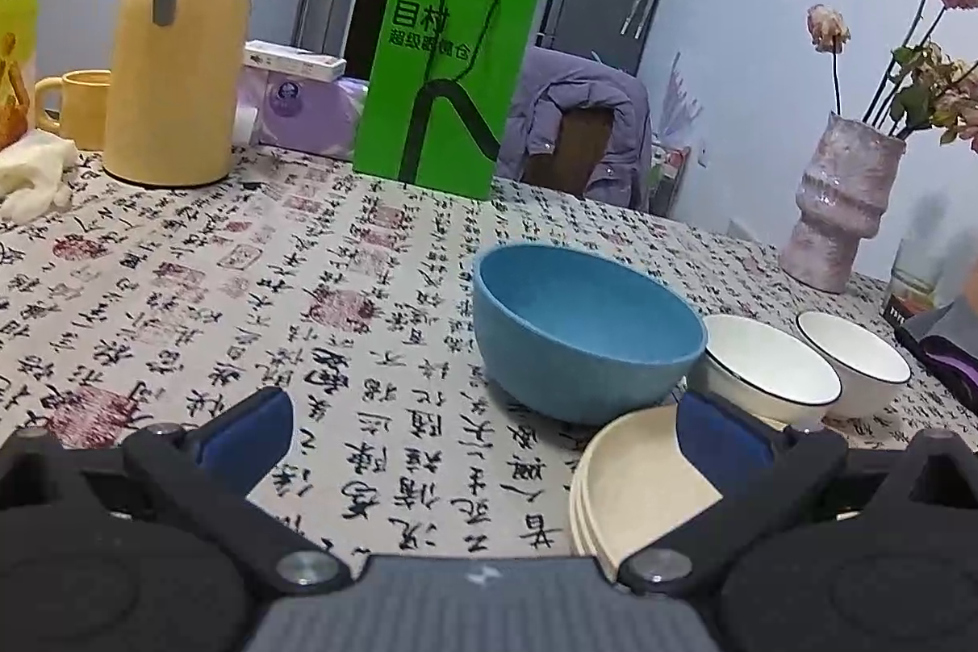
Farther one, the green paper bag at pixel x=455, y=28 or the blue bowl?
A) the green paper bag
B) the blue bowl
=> A
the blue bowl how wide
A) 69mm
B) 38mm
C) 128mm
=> C
